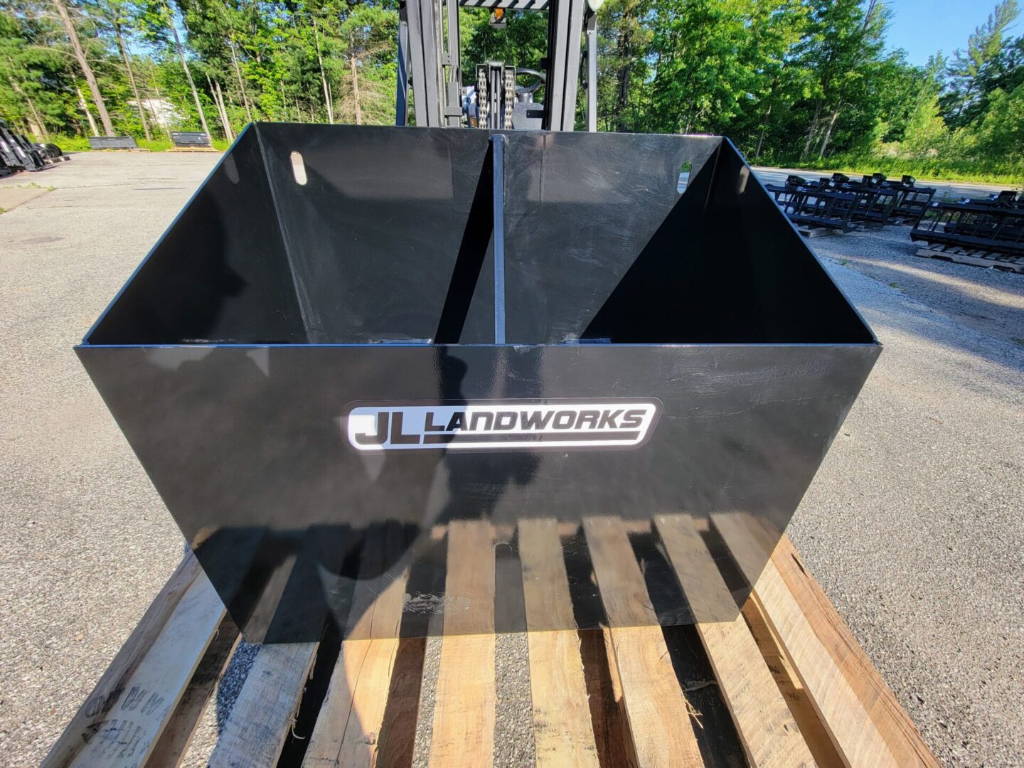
The actual length of the jl landworks logo decal is close to three hundred fifty-seven millimetres.
